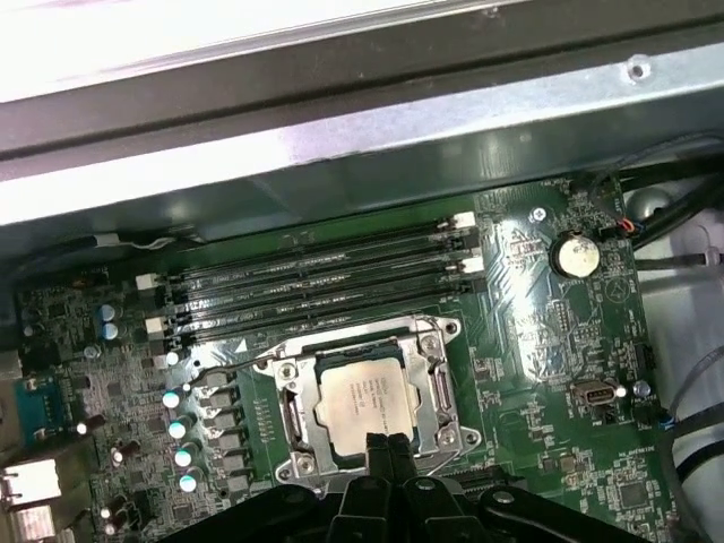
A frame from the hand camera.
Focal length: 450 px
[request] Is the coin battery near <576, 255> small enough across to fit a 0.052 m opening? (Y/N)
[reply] Y
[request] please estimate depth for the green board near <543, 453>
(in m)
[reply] 0.221 m, roughly.
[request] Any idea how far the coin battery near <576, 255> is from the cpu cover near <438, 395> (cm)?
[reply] Around 9.5 cm.
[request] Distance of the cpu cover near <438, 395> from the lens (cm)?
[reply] Depth: 21.5 cm.
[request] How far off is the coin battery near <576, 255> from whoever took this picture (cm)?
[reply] 21.4 cm from the camera.
